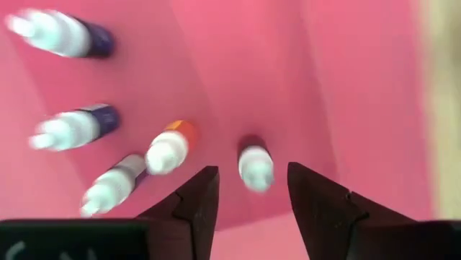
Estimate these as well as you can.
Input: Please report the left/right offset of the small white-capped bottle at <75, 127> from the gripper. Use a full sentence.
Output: Measured left/right from the fingertips, the small white-capped bottle at <75, 127> sits 8 cm to the left.
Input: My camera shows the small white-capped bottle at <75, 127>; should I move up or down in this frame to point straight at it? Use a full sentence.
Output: In the gripper's camera frame, the direction toward the small white-capped bottle at <75, 127> is up.
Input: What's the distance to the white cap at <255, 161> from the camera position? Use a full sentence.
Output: From the lens, the white cap at <255, 161> is about 12 cm away.
